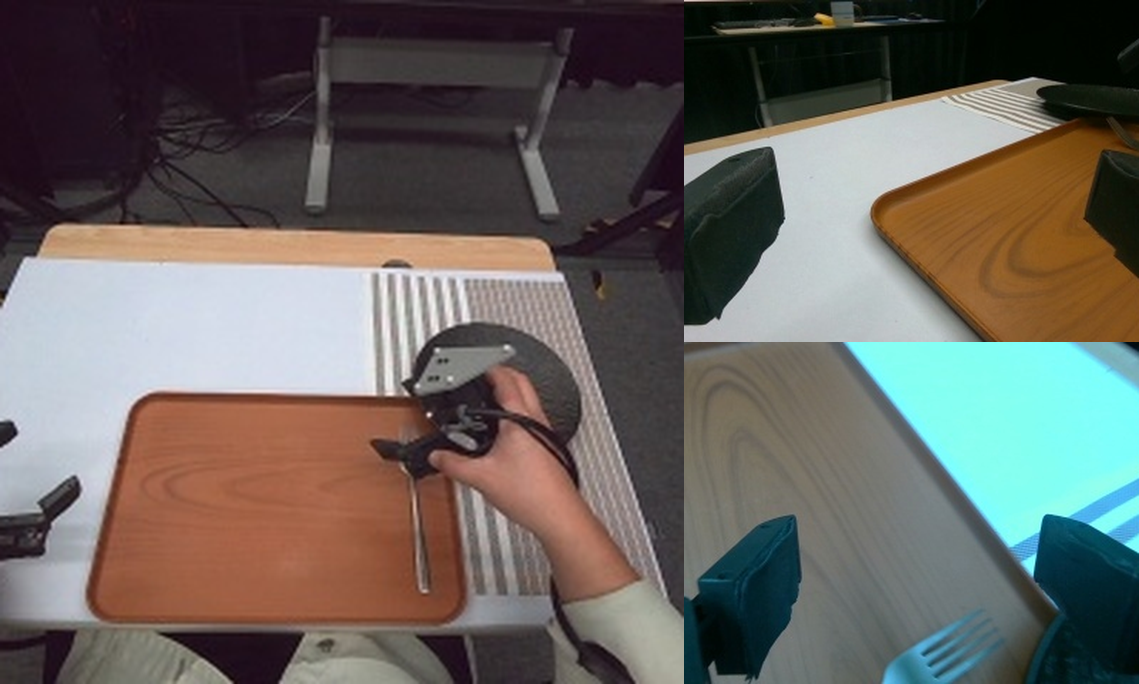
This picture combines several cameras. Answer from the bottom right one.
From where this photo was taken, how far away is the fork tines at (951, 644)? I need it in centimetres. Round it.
17 cm
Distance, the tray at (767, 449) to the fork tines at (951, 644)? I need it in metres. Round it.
0.19 m
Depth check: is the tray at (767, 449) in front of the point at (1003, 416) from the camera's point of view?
yes
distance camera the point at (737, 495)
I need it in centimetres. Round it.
20 cm
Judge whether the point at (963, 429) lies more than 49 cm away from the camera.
no
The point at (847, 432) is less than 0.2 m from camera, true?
no
